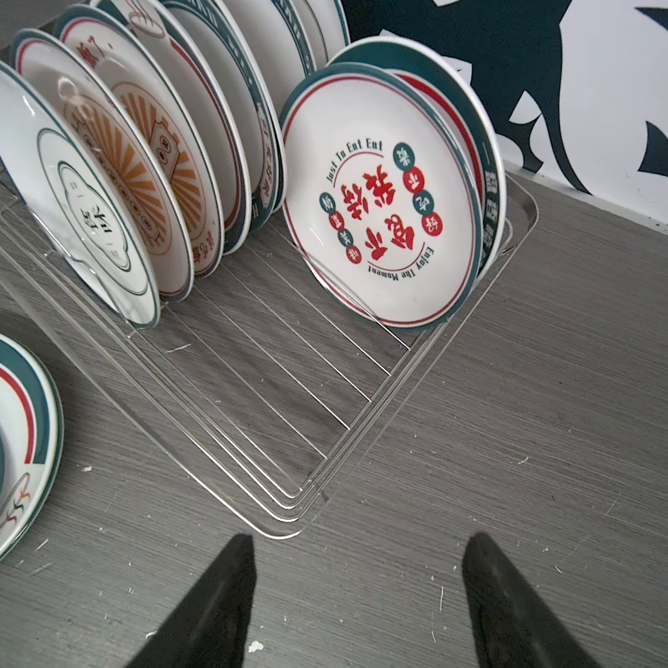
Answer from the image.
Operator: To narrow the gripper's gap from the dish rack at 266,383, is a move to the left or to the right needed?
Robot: left
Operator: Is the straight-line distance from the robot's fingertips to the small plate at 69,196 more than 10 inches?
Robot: Yes.
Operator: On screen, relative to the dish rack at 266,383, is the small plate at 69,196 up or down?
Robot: up
